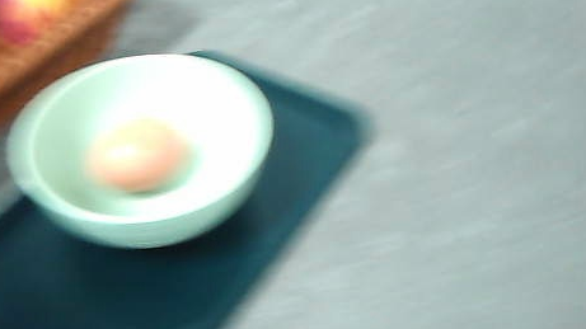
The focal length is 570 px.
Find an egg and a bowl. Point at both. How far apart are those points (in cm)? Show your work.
Egg: at (135, 158), depth ≈ 34.0 cm
Bowl: at (200, 97), depth ≈ 35.9 cm
Offset across the image ≈ 5.5 cm
Depth offset = 35.9 - 34.0 = 1.9 cm
Distance = √(offset across the image² + depth offset²) = √(5.5² + 1.9²) = 5.8 cm
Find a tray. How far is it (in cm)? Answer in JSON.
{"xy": [102, 323], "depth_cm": 31.0}
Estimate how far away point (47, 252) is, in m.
0.34
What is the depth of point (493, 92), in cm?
42.5
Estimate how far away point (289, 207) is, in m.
0.36
